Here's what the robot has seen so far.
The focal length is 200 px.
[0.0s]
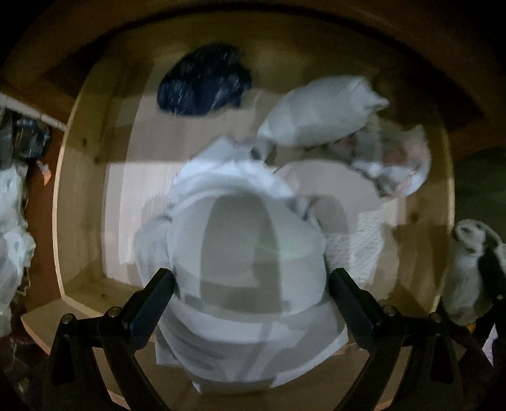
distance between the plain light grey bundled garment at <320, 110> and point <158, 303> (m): 0.152
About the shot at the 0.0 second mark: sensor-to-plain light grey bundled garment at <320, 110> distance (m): 0.115
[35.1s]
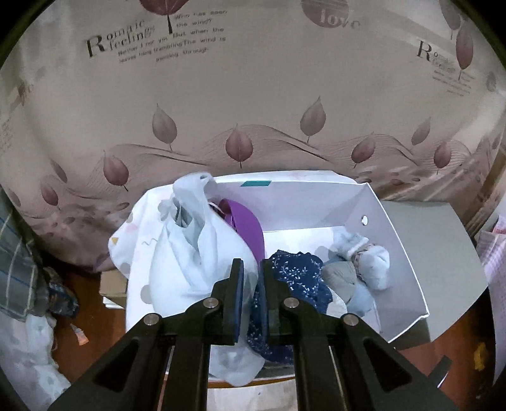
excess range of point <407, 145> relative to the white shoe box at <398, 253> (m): 0.151
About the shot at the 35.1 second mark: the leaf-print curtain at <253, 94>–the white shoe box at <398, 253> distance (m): 0.336
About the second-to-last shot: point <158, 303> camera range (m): 0.083
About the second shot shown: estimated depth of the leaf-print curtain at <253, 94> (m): 0.295
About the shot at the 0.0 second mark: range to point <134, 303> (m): 0.070
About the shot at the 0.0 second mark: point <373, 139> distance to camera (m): 0.127
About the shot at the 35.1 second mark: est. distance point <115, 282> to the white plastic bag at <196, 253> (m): 0.572
